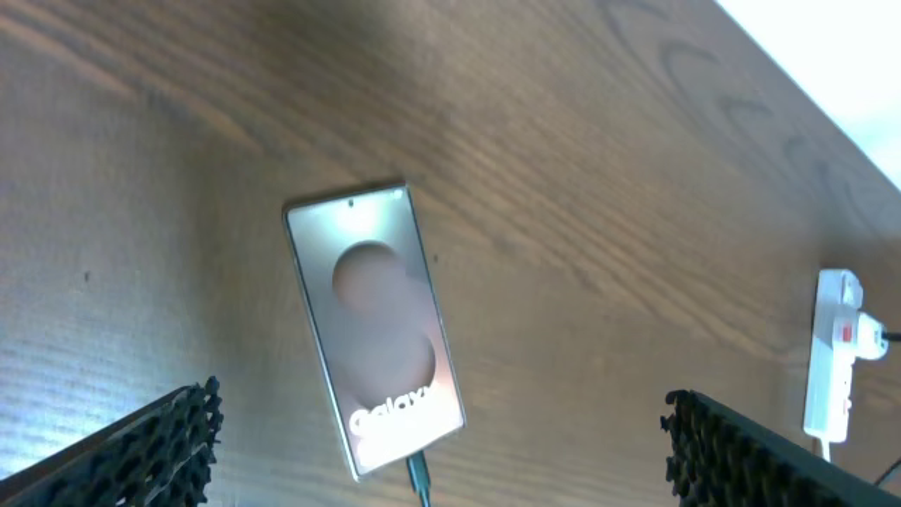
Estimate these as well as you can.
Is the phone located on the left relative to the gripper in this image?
yes
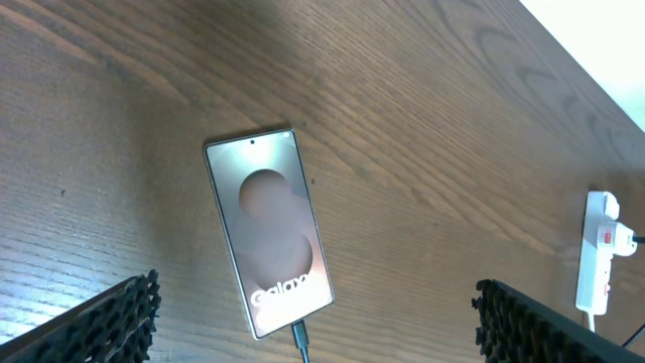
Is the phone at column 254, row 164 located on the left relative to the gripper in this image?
yes
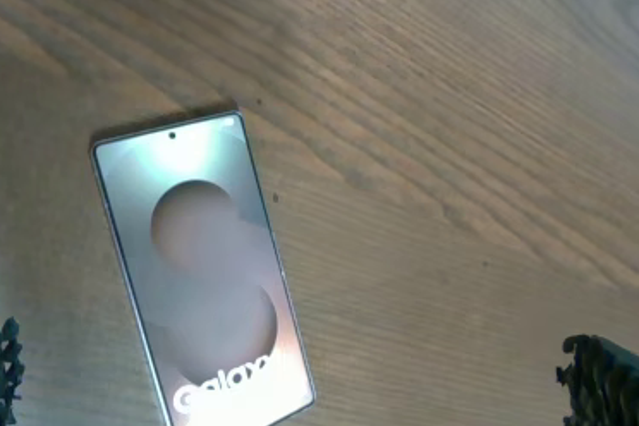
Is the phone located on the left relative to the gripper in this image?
yes
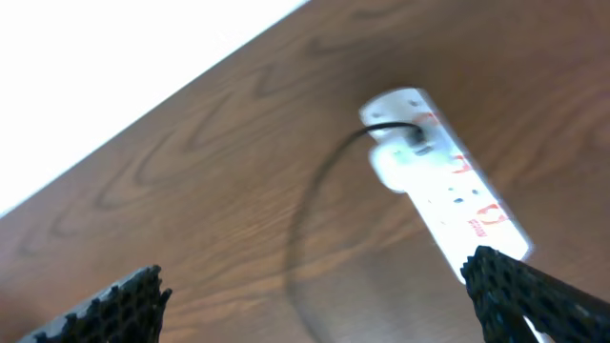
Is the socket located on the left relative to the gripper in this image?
no
